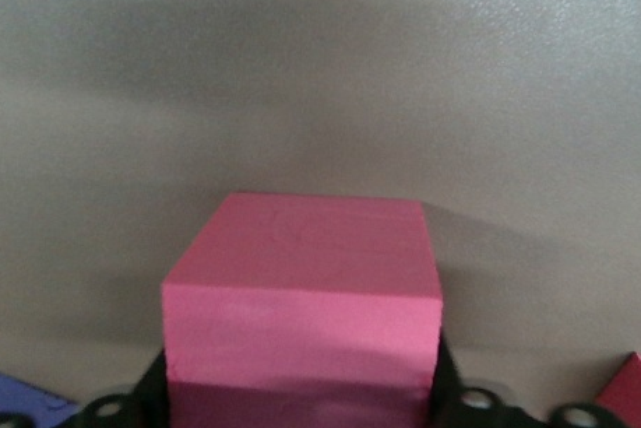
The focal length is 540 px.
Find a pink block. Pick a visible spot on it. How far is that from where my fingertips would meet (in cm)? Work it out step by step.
Where the fingertips would meet: at (308, 346), depth ≈ 16.4 cm
Pink block: at (302, 300), depth ≈ 11.3 cm
Ahead = object depth − fingertip depth = 11.3 − 16.4 = -5.1 cm
Right of the fingertips ≈ 0.2 cm
Down from the fingertips ≈ -2.8 cm
Total distance = √(ahead² + right² + down²) = √((-5.1)² + 0.2² + (-2.8)²) = 5.8 cm
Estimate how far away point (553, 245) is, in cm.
16.3
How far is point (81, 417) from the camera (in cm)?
10.9
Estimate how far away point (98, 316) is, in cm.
18.4
